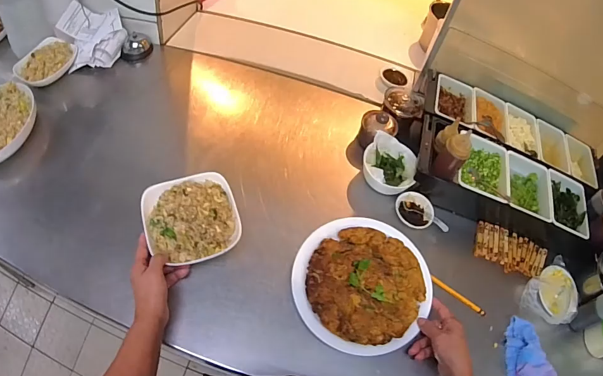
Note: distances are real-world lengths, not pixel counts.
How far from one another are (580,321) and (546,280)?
14.5 centimetres

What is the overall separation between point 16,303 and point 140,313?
1.27m

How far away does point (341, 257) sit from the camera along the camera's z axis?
600mm

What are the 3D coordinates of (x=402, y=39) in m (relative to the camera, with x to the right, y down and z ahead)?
(0.293, -0.439, 1.054)

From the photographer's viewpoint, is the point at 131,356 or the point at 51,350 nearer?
the point at 131,356

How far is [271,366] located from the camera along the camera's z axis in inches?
20.51

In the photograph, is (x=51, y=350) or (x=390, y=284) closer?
(x=390, y=284)

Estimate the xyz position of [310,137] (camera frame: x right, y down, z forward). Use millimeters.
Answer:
(18, -99, 761)

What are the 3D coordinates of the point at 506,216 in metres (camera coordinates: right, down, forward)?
(0.415, 0.053, 0.710)

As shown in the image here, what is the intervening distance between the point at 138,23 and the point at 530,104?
0.93 metres

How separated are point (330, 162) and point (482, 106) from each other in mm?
382

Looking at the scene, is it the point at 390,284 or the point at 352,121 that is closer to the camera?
the point at 390,284

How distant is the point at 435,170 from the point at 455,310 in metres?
0.25

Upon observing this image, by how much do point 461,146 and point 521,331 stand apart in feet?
1.16

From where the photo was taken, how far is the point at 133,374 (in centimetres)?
40.0

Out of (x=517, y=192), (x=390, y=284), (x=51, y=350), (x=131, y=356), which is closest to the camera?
(x=131, y=356)

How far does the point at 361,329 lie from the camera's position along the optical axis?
54.1 cm

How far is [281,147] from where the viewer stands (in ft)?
2.42

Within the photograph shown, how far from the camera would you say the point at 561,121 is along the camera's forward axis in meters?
0.76

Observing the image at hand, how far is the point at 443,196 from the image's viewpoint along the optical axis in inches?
28.34

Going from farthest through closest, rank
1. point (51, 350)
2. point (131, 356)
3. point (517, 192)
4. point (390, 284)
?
point (51, 350) > point (517, 192) > point (390, 284) > point (131, 356)

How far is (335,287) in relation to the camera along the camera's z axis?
0.57 meters

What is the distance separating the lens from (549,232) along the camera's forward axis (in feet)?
2.26
